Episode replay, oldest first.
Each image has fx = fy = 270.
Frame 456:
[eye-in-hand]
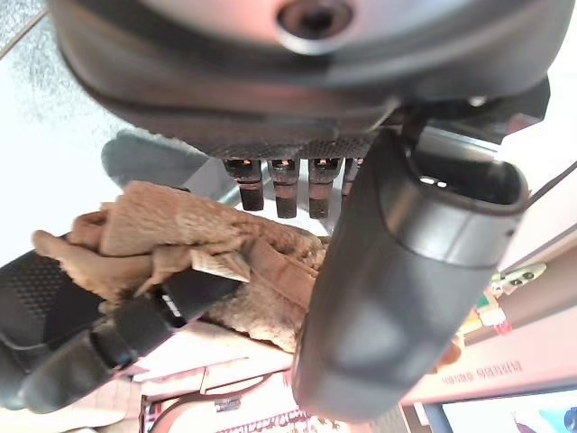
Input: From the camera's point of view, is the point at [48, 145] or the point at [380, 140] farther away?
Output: The point at [48, 145]
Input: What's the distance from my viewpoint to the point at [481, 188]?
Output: 2.5 in
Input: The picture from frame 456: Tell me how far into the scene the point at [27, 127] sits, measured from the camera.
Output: 20.1 in
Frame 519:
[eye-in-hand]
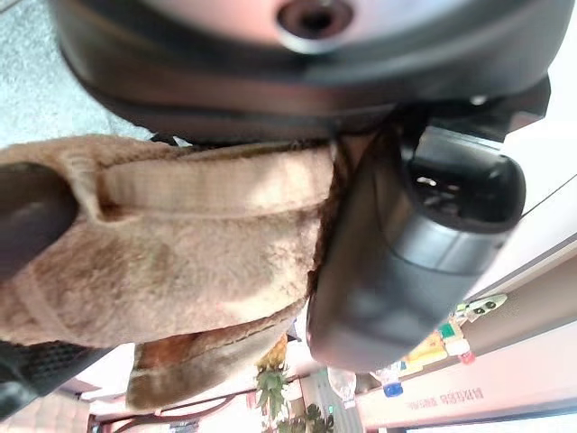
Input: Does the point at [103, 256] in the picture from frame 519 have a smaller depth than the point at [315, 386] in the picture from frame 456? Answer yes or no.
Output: Yes
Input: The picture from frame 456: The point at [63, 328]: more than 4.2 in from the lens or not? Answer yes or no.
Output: Yes
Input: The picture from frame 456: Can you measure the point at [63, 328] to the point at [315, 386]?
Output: 6.2 in
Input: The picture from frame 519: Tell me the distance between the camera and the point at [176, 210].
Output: 3.0 in
